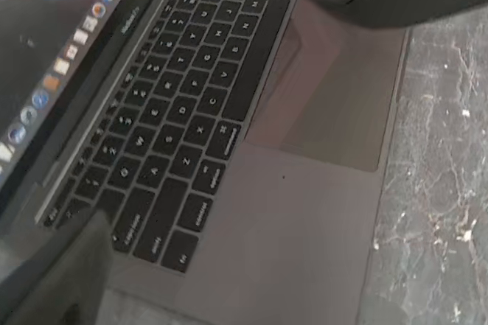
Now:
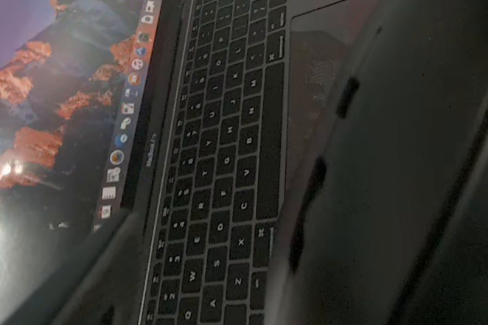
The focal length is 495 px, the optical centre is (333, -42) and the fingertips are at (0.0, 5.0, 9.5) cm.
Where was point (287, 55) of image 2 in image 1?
out of view
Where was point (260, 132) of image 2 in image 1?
[249, 46]
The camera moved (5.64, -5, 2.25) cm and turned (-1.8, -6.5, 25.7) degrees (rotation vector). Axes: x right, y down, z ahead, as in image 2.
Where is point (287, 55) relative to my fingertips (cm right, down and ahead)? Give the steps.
Match in image 1: out of view, so can't triangulate
Depth by eye ≈ 35.7 cm
Right of the camera ≈ -3.3 cm
Down from the camera ≈ 6.5 cm
From the fingertips = (right, down, depth) - fingertips = (-3.3, 6.5, 35.7) - (0.0, 5.0, 9.5) = (-3.3, 1.5, 26.2) cm
Between the fingers? no
